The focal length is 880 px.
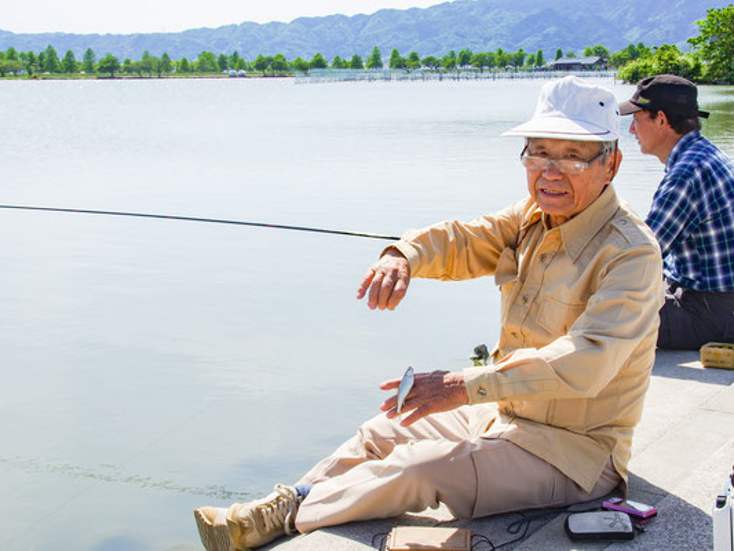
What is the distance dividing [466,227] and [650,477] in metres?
1.22

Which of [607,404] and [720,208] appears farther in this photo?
[720,208]

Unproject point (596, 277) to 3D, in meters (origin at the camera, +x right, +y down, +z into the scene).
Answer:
(0.77, 0.01, 2.96)

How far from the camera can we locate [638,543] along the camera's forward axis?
2.91 meters

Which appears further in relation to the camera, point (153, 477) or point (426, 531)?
point (153, 477)

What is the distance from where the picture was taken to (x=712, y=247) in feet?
16.1

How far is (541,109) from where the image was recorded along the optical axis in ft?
10.0

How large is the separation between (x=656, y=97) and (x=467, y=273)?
6.71 feet

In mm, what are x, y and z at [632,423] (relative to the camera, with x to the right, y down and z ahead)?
(924, 514, 3075)

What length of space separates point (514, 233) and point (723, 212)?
6.18 feet

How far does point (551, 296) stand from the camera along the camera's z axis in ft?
10.1

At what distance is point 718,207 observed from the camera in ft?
15.8

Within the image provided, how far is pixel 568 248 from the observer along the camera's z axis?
3048 mm

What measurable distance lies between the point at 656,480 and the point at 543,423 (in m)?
0.71

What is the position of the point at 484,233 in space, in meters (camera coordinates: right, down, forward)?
(0.46, -0.17, 3.51)

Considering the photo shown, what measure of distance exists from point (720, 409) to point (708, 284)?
1016mm

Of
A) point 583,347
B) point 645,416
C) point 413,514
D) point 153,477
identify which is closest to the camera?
point 583,347

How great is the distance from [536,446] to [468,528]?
1.29 feet

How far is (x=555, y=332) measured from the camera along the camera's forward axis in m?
3.08

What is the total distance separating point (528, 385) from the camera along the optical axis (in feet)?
9.03

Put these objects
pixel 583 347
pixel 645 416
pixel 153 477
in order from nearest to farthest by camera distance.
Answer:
pixel 583 347 < pixel 645 416 < pixel 153 477

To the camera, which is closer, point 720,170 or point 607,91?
point 607,91

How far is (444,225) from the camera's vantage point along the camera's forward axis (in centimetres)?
350
